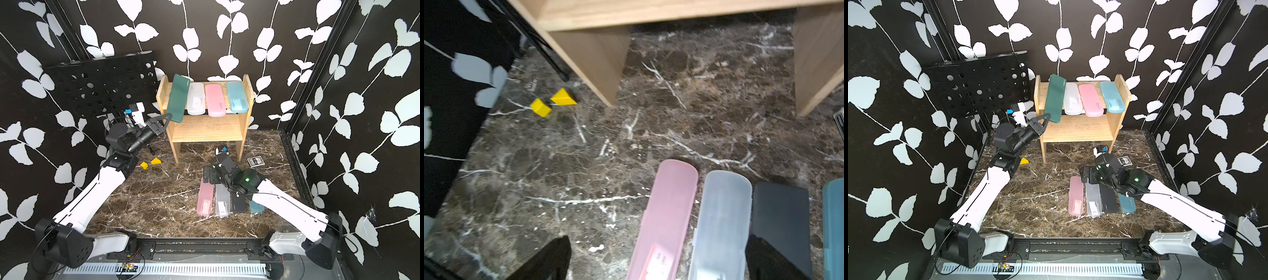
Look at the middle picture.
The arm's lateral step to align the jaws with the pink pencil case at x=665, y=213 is 1.5 cm right.
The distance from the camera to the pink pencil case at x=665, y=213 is 31.5 cm.
